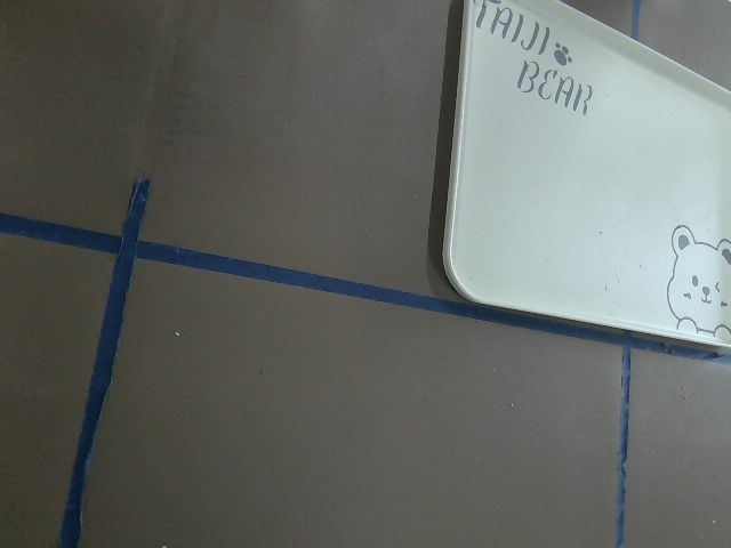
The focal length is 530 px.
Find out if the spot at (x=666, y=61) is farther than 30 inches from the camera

No

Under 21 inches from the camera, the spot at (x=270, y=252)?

Yes

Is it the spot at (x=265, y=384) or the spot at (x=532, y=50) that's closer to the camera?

The spot at (x=265, y=384)

